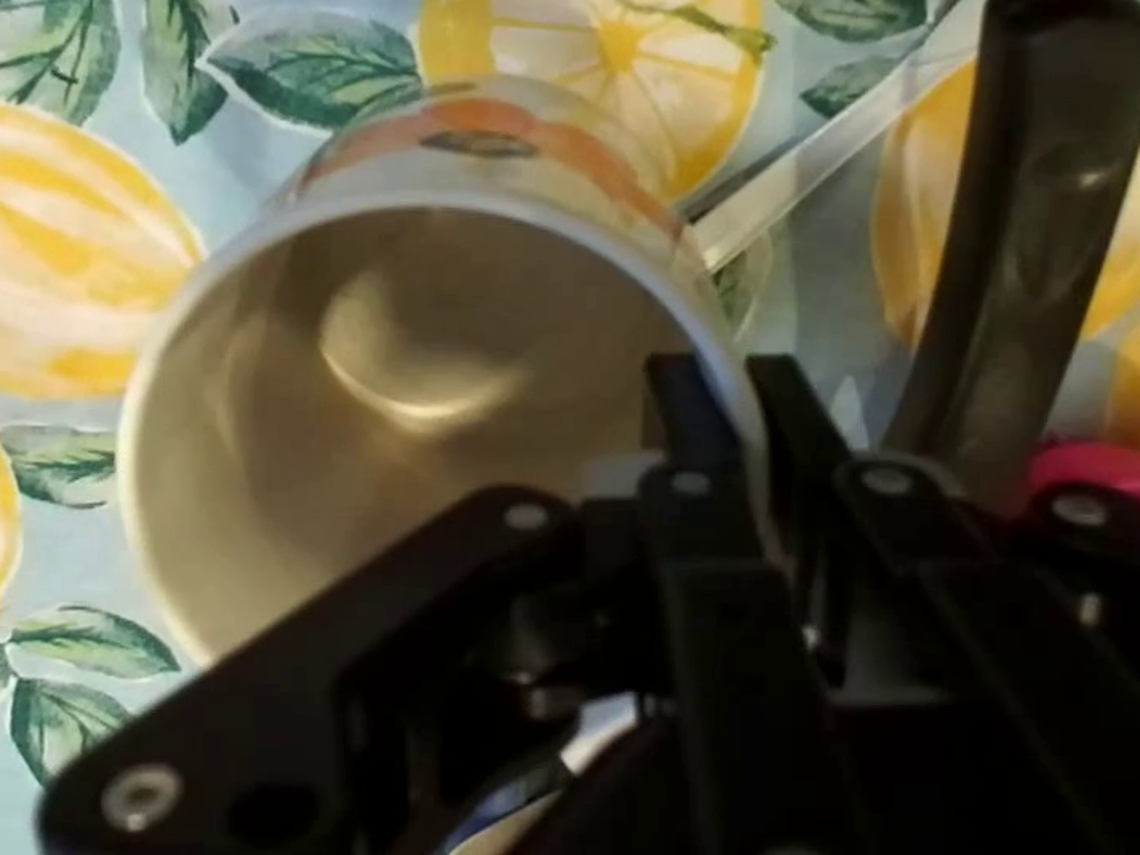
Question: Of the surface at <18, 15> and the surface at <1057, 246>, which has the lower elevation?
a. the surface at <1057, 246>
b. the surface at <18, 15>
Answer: b.

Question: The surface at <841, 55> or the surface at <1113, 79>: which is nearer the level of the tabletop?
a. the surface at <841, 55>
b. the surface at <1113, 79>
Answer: a.

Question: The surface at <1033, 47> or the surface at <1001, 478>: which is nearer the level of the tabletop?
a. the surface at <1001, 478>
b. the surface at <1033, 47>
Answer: a.

